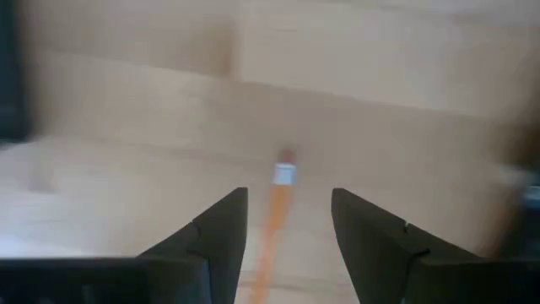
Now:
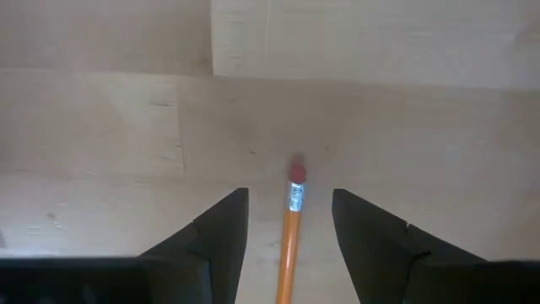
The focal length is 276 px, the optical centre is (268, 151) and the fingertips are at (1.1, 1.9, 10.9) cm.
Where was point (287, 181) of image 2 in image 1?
[279, 161]
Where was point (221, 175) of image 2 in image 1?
[226, 153]
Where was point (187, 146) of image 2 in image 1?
[203, 129]
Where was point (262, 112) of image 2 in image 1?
[264, 109]
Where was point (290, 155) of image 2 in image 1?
[282, 143]
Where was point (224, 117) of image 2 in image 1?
[234, 110]
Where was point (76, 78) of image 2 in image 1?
[128, 69]
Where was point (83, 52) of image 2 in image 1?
[138, 50]
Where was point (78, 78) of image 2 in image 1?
[130, 69]
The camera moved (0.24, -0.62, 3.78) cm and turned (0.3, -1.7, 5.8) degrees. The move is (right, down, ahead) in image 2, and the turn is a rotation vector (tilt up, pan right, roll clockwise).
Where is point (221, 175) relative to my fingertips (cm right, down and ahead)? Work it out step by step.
Same point in image 1: (226, 153)
Lens distortion: small
Corrected for the turn = (226, 153) rotated by (-0.3, 1.7, -5.8) degrees = (235, 158)
Disparity in y = 158 - 175 = -17 px
Pixels from centre = 158 - 151 = 7 px
Depth = (focal length * move down - pixels from centre * move ahead) / disparity = (276 * (-0.62) - 7 * 3.78) / (-17) = (-171.12 - 26.46) / (-17) = -197.58 / (-17) = 11.6 cm
Right of the camera = (x - centre x) * depth / focal length = (221 - 268) * 11.6 / 276 = -2.0 cm
Down from the camera = (y - centre y) * depth / focal length = (175 - 151) * 11.6 / 276 = 1.0 cm
Offset = (right, down, depth) - fingertips = (-2.0, 1.0, 11.6) - (1.1, 1.9, 10.9) = (-3.1, -0.9, 0.7) cm
Between the fingers? maybe
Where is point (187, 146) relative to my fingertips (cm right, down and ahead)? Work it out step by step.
Same point in image 1: (203, 129)
Lens distortion: small
Corrected for the turn = (203, 129) rotated by (-0.3, 1.7, -5.8) degrees = (210, 137)
Disparity in x = 210 - 187 = 23 px
Pixels from centre = 210 - 268 = -58 px
Depth = (focal length * move right - pixels from centre * move ahead) / disparity = (276 * 0.24 - (-58) * 3.78) / 23 = (66.24 - (-219.24)) / 23 = 285.48 / 23 = 12.4 cm
Right of the camera = (x - centre x) * depth / focal length = (187 - 268) * 12.4 / 276 = -3.6 cm
Down from the camera = (y - centre y) * depth / focal length = (146 - 151) * 12.4 / 276 = -0.2 cm
Offset = (right, down, depth) - fingertips = (-3.6, -0.2, 12.4) - (1.1, 1.9, 10.9) = (-4.7, -2.1, 1.5) cm
Between the fingers? no
